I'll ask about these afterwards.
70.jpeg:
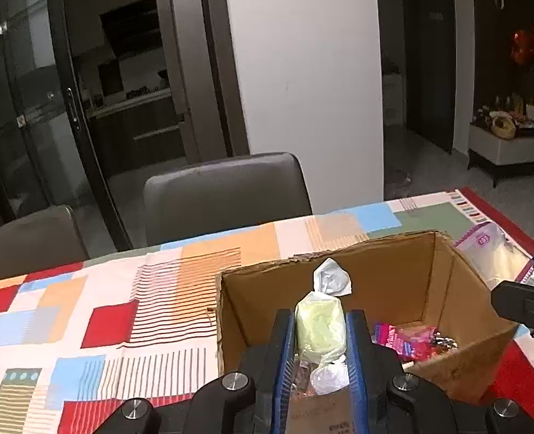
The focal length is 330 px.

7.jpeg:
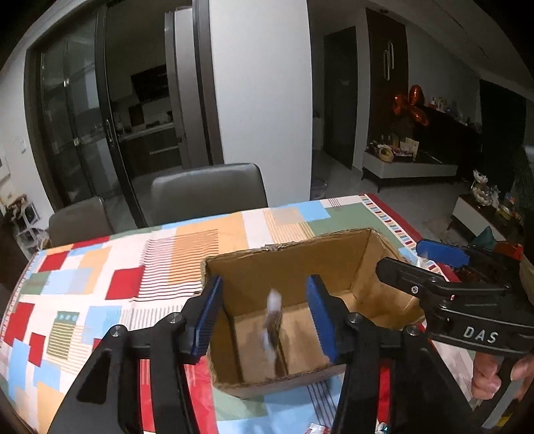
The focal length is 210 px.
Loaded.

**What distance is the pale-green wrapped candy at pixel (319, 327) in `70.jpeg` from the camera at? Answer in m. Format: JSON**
{"result_m": 0.12}

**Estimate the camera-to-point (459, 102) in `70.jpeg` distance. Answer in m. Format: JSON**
{"result_m": 2.28}

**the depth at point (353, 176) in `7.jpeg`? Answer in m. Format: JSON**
{"result_m": 2.48}

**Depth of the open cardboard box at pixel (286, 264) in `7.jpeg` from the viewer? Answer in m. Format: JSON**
{"result_m": 0.26}

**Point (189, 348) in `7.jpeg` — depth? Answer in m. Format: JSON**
{"result_m": 0.07}

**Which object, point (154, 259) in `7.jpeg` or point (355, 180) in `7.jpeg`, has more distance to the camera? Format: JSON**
{"result": "point (355, 180) in `7.jpeg`"}

